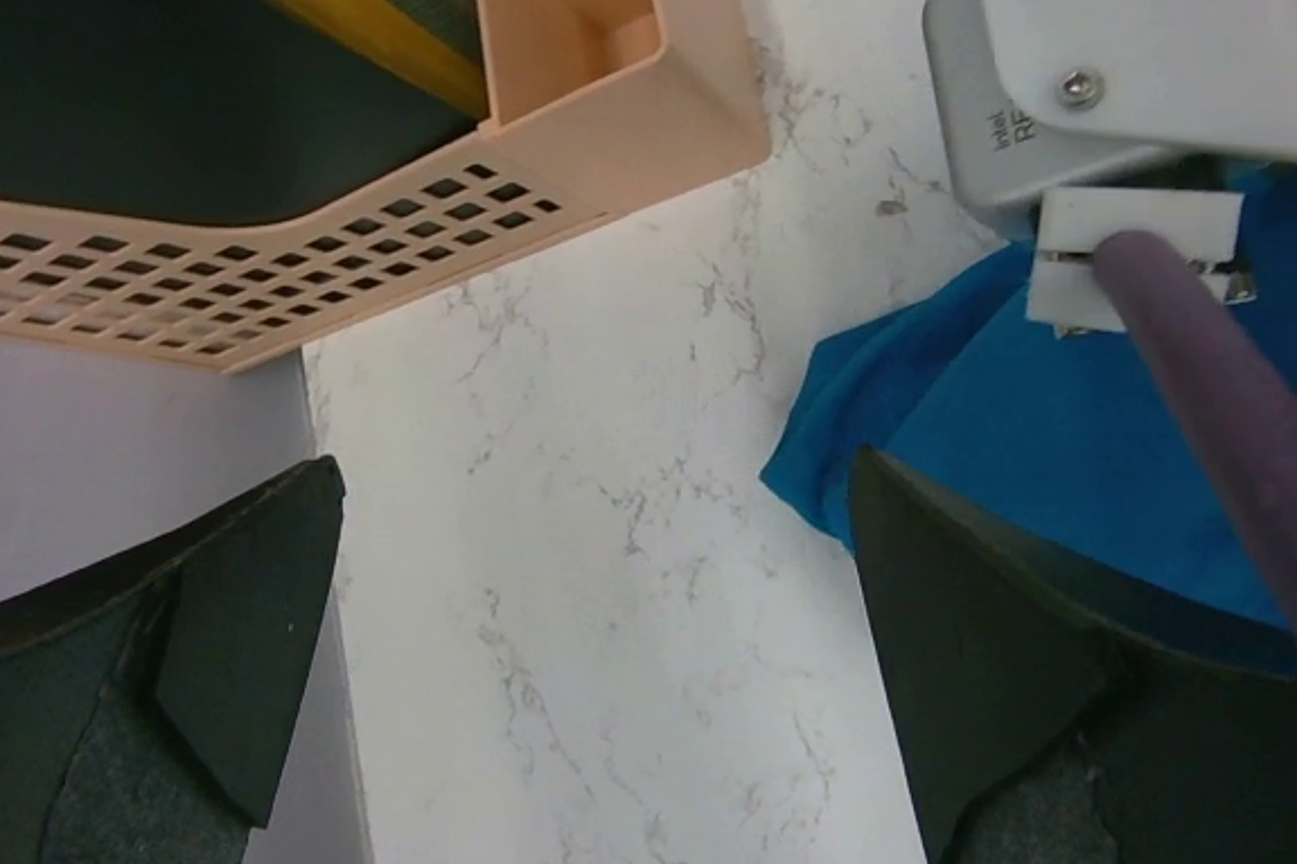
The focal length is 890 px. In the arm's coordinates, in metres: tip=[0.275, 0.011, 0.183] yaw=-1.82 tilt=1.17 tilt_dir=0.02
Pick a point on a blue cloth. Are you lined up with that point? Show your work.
Blue cloth: at (1052, 434)
Going straight down, the gripper lands at: (874, 513)
Offset right in the image ≈ 0.057 m
Offset up in the image ≈ 0.019 m
Image right, in the arm's axes = (cos(yaw), sin(yaw)) = (cos(-1.82), sin(-1.82)) = (-0.247, -0.969)
Image up, in the arm's axes = (-sin(yaw), cos(yaw)) = (0.969, -0.247)
Move = offset right × image right + offset up × image up = 0.057 × (-0.247, -0.969) + 0.019 × (0.969, -0.247) = (0.004, -0.060) m
Goal = tip + move = (0.275, 0.011) + (0.004, -0.060) = (0.279, -0.049) m
Distance to move = √(0.004² + (-0.060)²) = 0.060 m
Lined up (within 0.02 m)? 0.060 ≥ 0.02, so no
